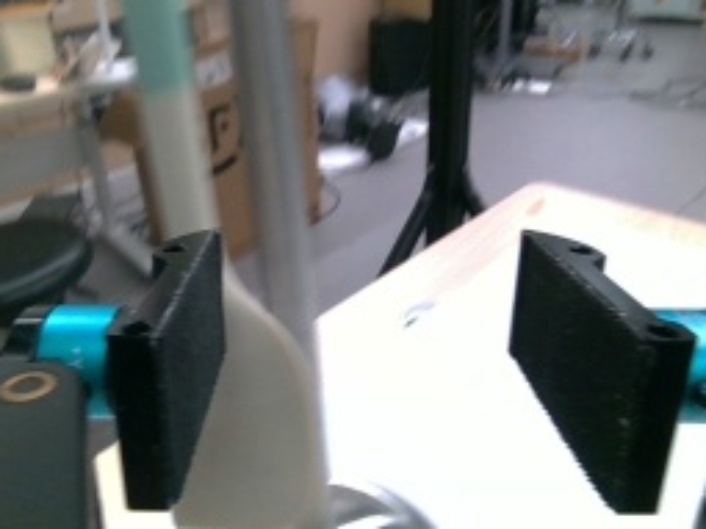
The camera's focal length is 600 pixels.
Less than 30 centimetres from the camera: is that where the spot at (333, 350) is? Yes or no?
no
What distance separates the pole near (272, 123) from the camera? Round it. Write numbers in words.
eighteen centimetres
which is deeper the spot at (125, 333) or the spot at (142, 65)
the spot at (142, 65)
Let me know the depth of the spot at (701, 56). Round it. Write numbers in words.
four hundred twelve centimetres
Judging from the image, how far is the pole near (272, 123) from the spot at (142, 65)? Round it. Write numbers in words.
seven centimetres
